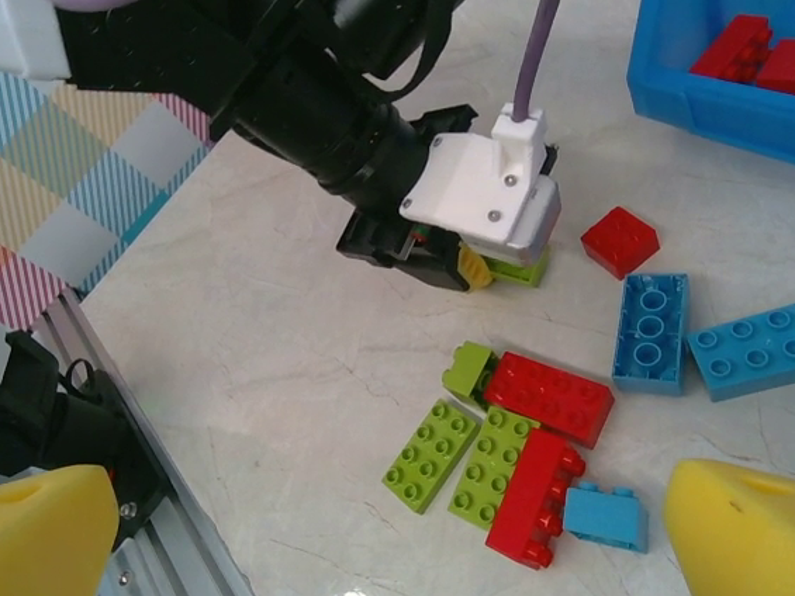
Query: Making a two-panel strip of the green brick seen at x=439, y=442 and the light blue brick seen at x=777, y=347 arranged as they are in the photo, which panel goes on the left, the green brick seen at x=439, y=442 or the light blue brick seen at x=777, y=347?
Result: the green brick
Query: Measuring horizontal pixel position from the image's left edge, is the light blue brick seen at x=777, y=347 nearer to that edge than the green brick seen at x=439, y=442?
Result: no
